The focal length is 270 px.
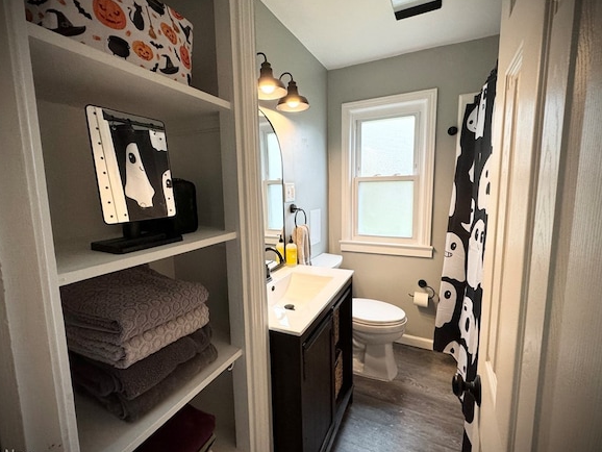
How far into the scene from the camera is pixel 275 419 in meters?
1.05

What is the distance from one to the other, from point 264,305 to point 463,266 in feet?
5.65

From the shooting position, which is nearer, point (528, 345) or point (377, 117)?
point (528, 345)

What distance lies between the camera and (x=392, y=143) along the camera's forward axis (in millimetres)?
2334

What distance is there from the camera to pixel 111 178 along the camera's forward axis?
0.56 metres

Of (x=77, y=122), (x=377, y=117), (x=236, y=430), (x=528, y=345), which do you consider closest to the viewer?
(x=528, y=345)

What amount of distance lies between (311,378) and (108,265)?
35.8 inches

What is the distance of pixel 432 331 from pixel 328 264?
1.09 meters

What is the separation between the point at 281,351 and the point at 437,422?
4.31ft

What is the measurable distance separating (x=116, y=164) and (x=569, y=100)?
0.78 metres

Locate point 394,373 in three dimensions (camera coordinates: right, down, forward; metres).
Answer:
(0.70, 1.11, 2.03)

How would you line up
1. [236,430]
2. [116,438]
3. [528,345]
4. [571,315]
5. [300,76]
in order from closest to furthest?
[571,315]
[528,345]
[116,438]
[236,430]
[300,76]

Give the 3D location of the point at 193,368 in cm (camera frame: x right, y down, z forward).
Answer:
(-29, 38, 73)

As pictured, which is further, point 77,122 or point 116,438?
point 77,122

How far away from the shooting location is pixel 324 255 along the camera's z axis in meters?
2.42

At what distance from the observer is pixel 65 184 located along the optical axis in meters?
0.72

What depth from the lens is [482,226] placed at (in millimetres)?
1504

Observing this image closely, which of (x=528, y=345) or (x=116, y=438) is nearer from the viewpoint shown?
(x=528, y=345)

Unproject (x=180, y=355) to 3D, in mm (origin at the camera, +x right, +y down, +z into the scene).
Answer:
(-304, 327, 683)

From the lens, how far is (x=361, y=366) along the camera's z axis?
2.11m

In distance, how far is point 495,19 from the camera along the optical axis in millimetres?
1674

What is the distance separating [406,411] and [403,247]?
1186 millimetres

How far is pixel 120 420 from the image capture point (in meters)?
0.60
